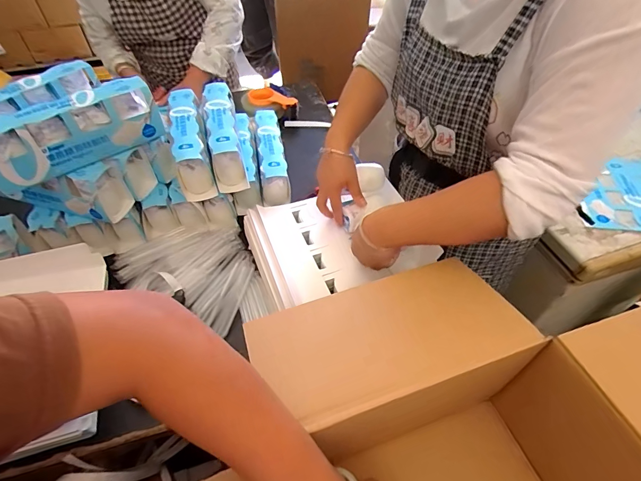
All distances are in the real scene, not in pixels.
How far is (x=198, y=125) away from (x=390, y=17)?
1.343 ft

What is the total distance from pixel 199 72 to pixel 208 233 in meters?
0.535

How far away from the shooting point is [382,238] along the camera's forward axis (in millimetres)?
535

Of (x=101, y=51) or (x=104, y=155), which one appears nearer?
(x=104, y=155)

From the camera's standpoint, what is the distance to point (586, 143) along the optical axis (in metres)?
0.394

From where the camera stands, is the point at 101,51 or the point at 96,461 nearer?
the point at 96,461

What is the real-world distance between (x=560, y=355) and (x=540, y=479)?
6.46 inches

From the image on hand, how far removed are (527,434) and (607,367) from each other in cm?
14.0

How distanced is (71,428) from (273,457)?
374 mm

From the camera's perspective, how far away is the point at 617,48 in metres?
0.359

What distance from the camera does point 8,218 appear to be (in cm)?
69.9

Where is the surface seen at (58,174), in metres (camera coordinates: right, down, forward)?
(-0.441, -0.110, 0.621)

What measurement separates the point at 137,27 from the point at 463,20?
967 millimetres

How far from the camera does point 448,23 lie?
0.522 meters

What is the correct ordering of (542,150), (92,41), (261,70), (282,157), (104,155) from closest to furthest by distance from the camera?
(542,150)
(104,155)
(282,157)
(92,41)
(261,70)

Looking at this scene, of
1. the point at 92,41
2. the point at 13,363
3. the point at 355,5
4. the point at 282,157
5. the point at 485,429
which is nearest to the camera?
the point at 13,363

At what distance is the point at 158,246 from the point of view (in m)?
0.715

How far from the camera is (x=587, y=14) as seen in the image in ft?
1.220

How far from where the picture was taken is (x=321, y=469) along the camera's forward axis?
0.305m

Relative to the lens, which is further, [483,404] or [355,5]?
[355,5]

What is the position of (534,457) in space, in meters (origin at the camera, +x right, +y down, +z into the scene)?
(0.289, 0.293, 0.499)

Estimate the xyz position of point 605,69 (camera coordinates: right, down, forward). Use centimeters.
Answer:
(28.4, -17.0, 36.8)

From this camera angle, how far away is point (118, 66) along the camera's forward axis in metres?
1.114
